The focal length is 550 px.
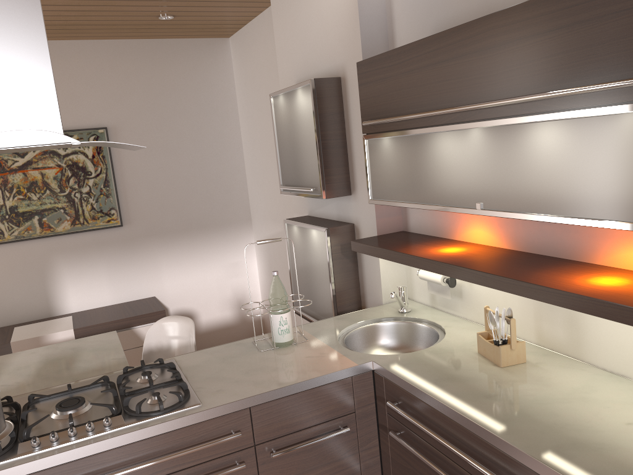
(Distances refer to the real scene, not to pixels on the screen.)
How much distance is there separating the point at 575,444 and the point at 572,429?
0.07 metres

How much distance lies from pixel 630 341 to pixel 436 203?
748 millimetres

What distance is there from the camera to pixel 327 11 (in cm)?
277

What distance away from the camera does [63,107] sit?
4.22 m

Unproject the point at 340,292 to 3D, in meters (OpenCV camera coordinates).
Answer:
(0.13, 0.29, 2.90)

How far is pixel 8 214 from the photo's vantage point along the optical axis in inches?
163

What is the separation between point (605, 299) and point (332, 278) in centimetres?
160

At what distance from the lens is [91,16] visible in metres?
3.59

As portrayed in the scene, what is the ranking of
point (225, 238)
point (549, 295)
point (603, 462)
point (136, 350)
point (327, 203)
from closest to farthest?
point (603, 462)
point (549, 295)
point (327, 203)
point (136, 350)
point (225, 238)

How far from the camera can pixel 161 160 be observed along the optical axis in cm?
458

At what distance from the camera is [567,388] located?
5.59 feet

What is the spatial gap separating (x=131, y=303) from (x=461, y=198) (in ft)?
11.1

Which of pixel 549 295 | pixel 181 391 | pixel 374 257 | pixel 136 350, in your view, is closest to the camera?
pixel 549 295

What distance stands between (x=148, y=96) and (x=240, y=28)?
0.93m

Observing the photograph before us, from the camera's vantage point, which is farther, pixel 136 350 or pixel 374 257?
pixel 136 350

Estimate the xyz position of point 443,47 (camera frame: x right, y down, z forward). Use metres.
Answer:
(0.41, -0.62, 1.79)

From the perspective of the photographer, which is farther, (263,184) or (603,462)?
(263,184)

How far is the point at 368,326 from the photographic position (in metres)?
2.52

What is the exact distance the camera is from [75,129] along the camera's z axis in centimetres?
426

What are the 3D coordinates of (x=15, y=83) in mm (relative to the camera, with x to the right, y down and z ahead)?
(-884, -452, 1607)

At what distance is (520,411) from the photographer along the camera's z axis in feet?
5.23

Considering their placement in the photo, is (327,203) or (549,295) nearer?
(549,295)

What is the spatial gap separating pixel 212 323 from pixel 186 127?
5.70 ft
